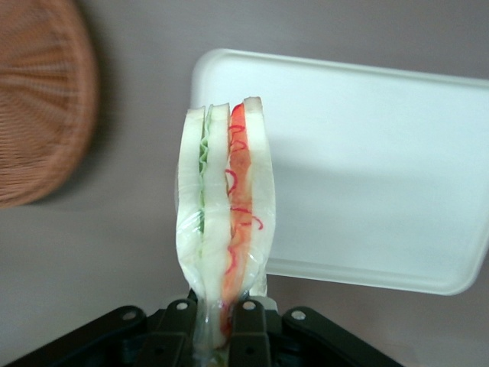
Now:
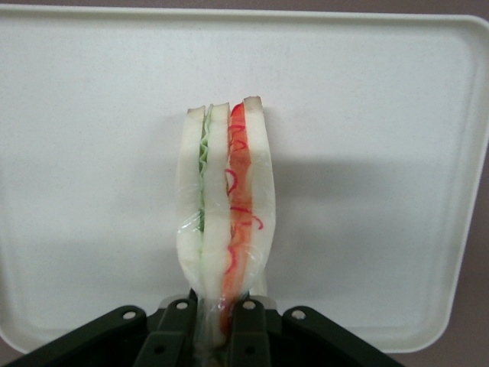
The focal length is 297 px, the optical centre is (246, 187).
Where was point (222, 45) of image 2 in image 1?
[367, 86]
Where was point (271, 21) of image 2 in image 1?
[400, 75]
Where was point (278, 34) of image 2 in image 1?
[402, 83]
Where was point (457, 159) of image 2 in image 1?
out of view
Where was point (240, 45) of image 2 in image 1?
[378, 87]
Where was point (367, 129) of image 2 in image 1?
[446, 147]
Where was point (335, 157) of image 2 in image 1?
[422, 162]
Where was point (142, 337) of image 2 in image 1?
on the gripper
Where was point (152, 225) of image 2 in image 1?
[297, 192]
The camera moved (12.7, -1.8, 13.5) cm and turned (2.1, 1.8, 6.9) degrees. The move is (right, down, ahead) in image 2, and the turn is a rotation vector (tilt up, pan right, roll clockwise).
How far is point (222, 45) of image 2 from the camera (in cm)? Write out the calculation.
In image 1: (367, 86)
Lens distortion: small
With the camera's turn undone = (367, 86) rotated by (-2.1, -1.8, -6.9) degrees = (343, 86)
Disparity in x = 343 - 222 = 121 px
Pixels from centre = 343 - 246 = 97 px
Depth = (focal length * move right - pixels from centre * move ahead) / disparity = (297 * 12.7 - 97 * 13.5) / 121 = (3771.9 - 1309.5) / 121 = 2462.4 / 121 = 20.4 cm
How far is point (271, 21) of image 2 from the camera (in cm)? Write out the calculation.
In image 1: (400, 75)
Lens distortion: small
With the camera's turn undone = (400, 75) rotated by (-2.1, -1.8, -6.9) degrees = (373, 72)
Disparity in x = 373 - 271 = 102 px
Pixels from centre = 373 - 246 = 127 px
Depth = (focal length * move right - pixels from centre * move ahead) / disparity = (297 * 12.7 - 127 * 13.5) / 102 = (3771.9 - 1714.5) / 102 = 2057.4 / 102 = 20.2 cm
